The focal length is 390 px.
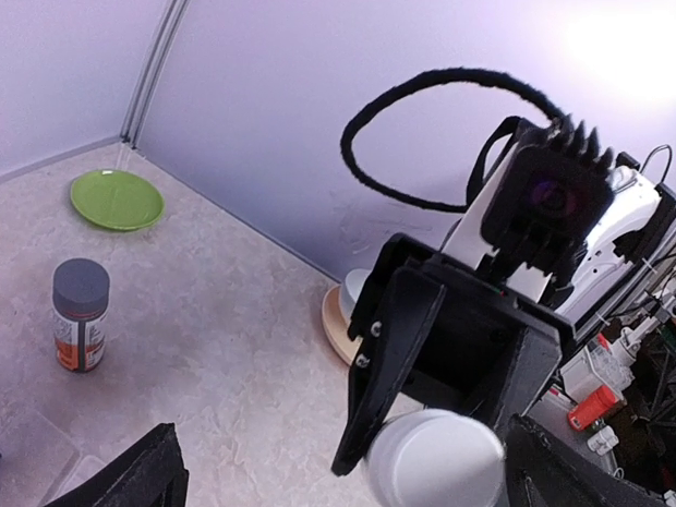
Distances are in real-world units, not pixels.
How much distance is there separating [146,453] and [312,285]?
55.1 centimetres

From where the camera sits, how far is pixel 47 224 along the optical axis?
1.356ft

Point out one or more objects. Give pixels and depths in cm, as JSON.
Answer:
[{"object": "green plate", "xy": [117, 200], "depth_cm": 51.5}]

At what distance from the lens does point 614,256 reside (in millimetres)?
362

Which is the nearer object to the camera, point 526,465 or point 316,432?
point 526,465

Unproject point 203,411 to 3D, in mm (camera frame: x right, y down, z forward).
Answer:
(-138, 162, 356)

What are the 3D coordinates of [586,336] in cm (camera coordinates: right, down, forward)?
(50.7, 16.9, 66.4)

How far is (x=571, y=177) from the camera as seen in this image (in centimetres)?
9.7

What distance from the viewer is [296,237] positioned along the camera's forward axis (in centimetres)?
74.6

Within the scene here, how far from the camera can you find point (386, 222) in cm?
69.1

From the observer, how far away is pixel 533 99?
123 mm

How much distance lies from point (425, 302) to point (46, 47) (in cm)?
60.4

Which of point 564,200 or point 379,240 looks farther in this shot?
point 379,240

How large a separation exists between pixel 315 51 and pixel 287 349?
47.7 centimetres

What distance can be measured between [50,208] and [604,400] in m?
1.046

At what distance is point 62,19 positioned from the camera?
38.1cm

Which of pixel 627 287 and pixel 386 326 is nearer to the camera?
pixel 386 326

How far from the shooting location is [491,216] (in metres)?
0.124
